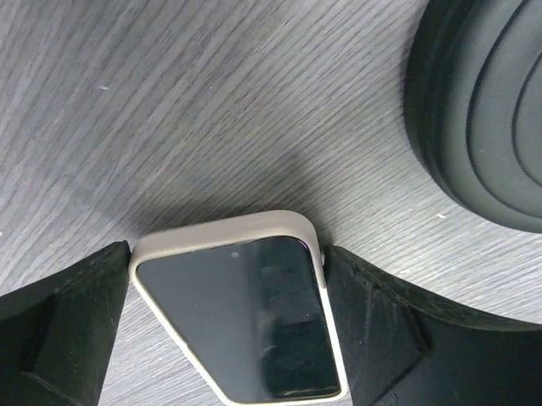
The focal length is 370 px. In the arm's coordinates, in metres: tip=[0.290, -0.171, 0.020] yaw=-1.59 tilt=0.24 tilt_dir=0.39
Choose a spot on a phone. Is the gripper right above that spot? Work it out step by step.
Phone: pixel (229, 278)
Going straight down, the gripper lands at: (225, 248)
Error right in the image ≈ 0.003 m
Error up in the image ≈ -0.002 m
Image right, in the arm's axes = (cos(yaw), sin(yaw)) = (cos(-1.59), sin(-1.59)) = (-0.019, -1.000)
Image up, in the arm's axes = (-sin(yaw), cos(yaw)) = (1.000, -0.019)
Move = error right × image right + error up × image up = 0.003 × (-0.019, -1.000) + (-0.002) × (1.000, -0.019) = (-0.002, -0.003) m
Target = tip + move = (0.290, -0.171) + (-0.002, -0.003) = (0.288, -0.174) m
Length of the move = √((-0.002)² + (-0.003)²) = 0.004 m
Lined up (within 0.02 m)? 0.004 < 0.02, so yes
